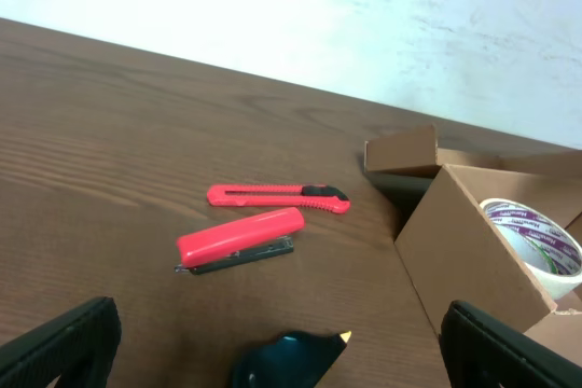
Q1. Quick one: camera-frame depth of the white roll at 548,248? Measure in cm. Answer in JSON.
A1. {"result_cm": 29.8}

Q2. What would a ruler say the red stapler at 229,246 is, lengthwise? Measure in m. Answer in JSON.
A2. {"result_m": 0.099}

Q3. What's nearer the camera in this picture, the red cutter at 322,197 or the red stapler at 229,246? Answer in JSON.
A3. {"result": "red stapler"}

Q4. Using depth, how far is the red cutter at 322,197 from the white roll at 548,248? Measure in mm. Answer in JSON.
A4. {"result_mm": 202}

